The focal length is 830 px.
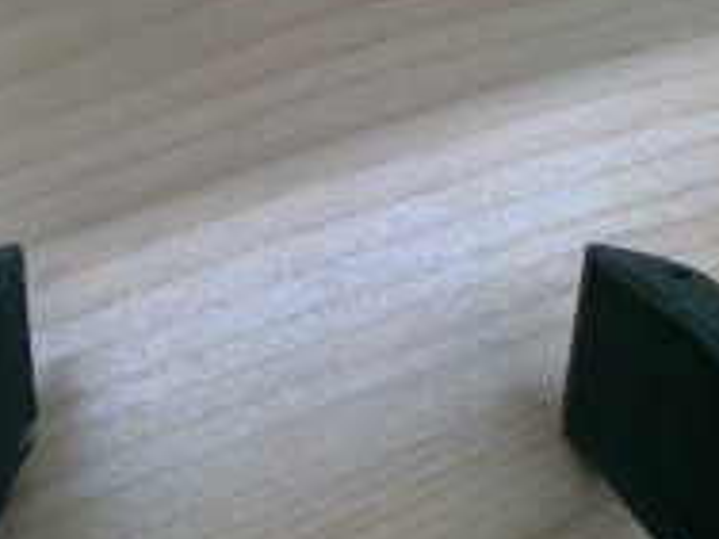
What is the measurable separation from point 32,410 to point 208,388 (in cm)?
2.3

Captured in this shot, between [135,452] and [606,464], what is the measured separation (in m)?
0.055

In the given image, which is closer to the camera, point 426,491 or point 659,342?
point 659,342

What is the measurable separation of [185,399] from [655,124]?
3.35 inches

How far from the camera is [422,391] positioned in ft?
0.365

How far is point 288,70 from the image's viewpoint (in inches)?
5.28

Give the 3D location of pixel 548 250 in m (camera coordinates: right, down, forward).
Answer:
(0.026, -0.003, 0.124)

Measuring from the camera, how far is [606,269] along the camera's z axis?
88 mm

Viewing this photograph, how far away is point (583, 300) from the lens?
92 mm

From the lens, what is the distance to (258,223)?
120 millimetres

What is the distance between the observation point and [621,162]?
134 millimetres

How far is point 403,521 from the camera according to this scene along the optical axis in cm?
10.3

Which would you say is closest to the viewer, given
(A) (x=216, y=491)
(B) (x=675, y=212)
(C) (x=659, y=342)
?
(C) (x=659, y=342)

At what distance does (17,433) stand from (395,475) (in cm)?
4.6

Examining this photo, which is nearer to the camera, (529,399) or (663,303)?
(663,303)

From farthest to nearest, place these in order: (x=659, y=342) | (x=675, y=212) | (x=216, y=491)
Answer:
1. (x=675, y=212)
2. (x=216, y=491)
3. (x=659, y=342)

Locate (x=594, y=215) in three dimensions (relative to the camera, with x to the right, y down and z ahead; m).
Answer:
(0.033, -0.008, 0.128)

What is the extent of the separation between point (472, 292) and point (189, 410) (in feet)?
0.139

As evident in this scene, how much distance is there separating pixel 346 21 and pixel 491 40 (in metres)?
0.024

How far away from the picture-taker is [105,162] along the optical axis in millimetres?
121

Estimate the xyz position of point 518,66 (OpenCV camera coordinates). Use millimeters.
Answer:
(25, -33, 141)

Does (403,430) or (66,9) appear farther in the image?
(66,9)

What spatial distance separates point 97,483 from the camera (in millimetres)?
99
